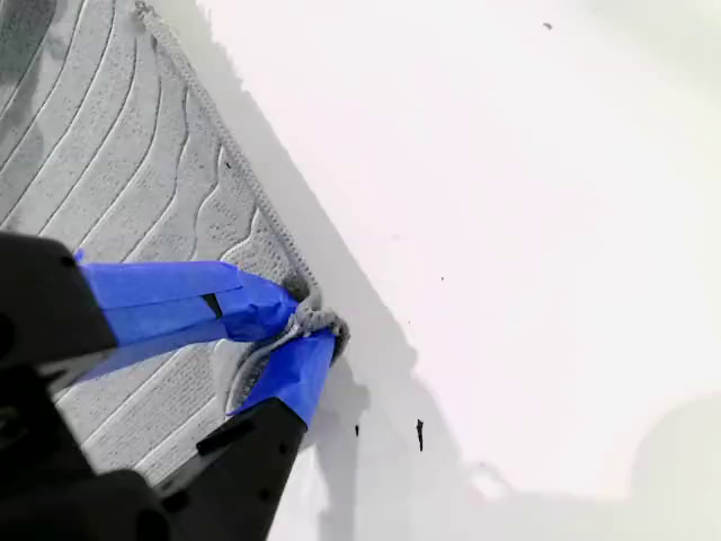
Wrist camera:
**Compare the spot at pixel column 575, row 227 with the spot at pixel column 374, row 19: which one is closer to the camera?**
spot at pixel column 575, row 227

**the depth at the spot at pixel column 539, row 34, in cm? Roughly is fine. Leave out the unit.**
15

**So how far is the spot at pixel column 598, row 482 from the spot at pixel column 539, row 34, in cm? Roughly is fine. Leave out the unit.**
13

**Let me know the depth of the spot at pixel column 341, row 479. In cm, please. Roughly is fine. Leave out the unit.**
17

**depth check: the spot at pixel column 332, row 25 beyond the spot at pixel column 598, row 482?**
Yes.

**How far away does the spot at pixel column 429, row 148 sit from the point where this was shot, in cm? Roughly is fine. Leave out the unit.**
16

**How far would I have to move to get from the spot at pixel column 374, row 19 to the spot at pixel column 575, row 227 in a straight line, in cm? Roughly is fine. Leave out the unit.**
9

**How far is the spot at pixel column 332, row 25 to the spot at pixel column 429, row 148, in cm? Roughly is fine. Leave out the unit.**
6

